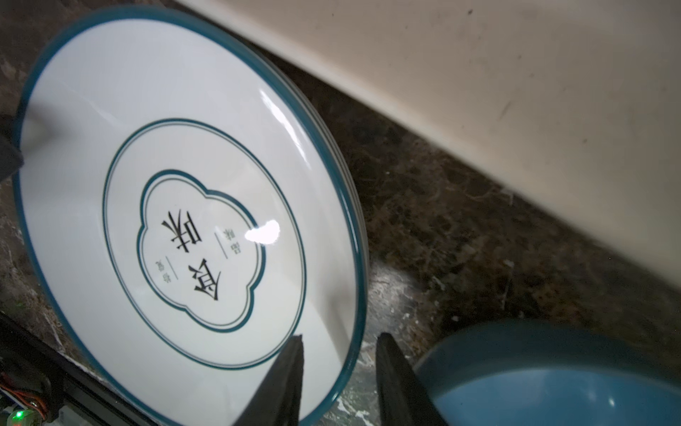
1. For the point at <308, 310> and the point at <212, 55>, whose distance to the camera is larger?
point at <308, 310>
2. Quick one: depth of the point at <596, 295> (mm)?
102
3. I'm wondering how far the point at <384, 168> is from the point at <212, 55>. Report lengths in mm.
80
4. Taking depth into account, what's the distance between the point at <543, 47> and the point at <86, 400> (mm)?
422
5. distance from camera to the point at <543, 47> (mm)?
86
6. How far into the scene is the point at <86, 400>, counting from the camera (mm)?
232
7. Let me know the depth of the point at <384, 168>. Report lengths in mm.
113
